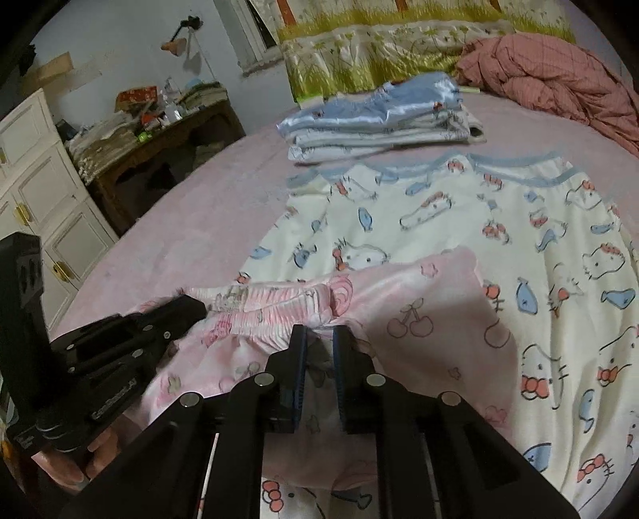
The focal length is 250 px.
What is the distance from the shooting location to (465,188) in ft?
0.599

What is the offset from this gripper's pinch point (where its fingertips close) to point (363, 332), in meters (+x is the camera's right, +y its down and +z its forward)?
(0.019, -0.007, -0.018)

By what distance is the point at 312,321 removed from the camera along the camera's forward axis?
0.122 metres

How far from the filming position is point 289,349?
9.6 cm

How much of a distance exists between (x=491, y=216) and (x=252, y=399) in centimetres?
20.2

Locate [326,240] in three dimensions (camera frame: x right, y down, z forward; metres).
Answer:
(0.005, -0.022, 0.187)

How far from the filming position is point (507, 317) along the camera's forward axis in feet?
0.324

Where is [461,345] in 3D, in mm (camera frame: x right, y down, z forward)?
(65, 35, 95)

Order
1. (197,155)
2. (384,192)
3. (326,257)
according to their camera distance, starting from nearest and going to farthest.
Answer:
(326,257)
(384,192)
(197,155)

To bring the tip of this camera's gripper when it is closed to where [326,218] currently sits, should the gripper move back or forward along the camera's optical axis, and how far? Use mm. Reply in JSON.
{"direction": "forward", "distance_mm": 85}

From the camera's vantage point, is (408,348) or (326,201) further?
(326,201)

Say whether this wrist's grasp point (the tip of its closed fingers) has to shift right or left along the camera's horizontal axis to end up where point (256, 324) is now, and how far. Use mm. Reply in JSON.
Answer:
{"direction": "left", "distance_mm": 36}

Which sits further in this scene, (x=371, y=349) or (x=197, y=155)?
(x=197, y=155)

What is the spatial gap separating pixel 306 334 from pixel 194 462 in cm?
7.4

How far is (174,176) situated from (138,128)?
1.380 ft

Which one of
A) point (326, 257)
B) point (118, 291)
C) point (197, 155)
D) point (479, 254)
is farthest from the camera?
point (197, 155)

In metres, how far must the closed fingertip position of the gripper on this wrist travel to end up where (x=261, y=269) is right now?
0.088

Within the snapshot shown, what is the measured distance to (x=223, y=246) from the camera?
0.825 feet

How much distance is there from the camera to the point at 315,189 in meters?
0.256

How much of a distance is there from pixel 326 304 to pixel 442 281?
0.202 ft

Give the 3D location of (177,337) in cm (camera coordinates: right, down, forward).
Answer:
(-8.8, 4.2, 12.9)

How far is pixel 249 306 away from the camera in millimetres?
148

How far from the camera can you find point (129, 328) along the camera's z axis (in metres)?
0.128

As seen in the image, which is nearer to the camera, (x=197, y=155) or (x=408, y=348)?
(x=408, y=348)

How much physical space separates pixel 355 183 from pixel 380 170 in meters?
0.043

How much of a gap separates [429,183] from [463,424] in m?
0.211

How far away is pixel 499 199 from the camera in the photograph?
17.7 centimetres
